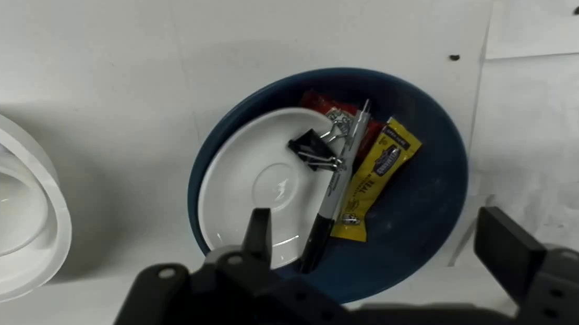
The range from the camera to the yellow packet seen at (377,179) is 11 in.
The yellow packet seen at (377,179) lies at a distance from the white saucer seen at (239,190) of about 4 in.
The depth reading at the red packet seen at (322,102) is 10 in.
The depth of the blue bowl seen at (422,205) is 11 in.
